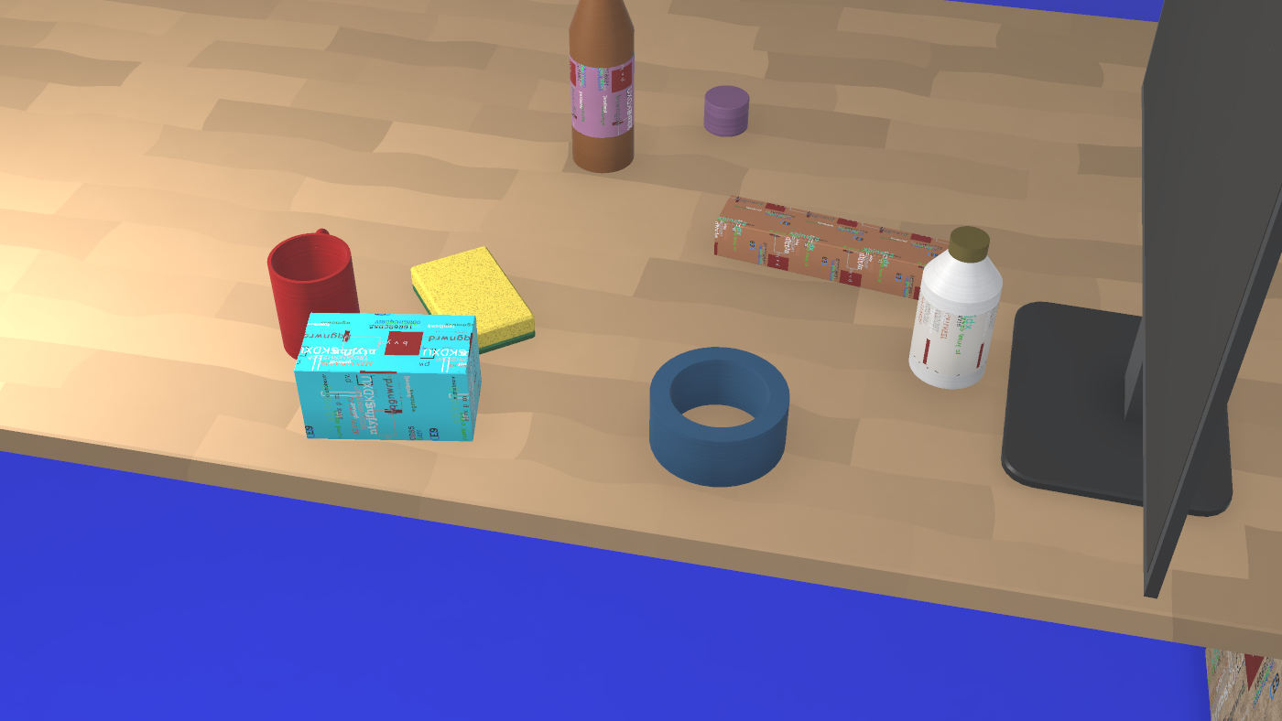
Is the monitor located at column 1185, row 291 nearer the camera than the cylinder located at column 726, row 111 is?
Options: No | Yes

Yes

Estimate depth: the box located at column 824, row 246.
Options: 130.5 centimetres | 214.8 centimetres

130.5 centimetres

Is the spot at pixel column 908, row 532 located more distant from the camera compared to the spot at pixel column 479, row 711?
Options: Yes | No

No

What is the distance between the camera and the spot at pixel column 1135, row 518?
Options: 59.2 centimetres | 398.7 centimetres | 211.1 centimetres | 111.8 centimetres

111.8 centimetres

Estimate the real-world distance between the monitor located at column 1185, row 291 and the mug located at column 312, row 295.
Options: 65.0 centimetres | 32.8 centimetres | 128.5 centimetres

65.0 centimetres

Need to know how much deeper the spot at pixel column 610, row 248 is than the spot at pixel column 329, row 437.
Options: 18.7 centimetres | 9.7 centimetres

18.7 centimetres

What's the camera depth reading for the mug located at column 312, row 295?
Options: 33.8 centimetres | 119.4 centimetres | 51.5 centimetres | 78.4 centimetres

119.4 centimetres

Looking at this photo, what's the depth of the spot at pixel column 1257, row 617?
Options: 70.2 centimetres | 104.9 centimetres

104.9 centimetres

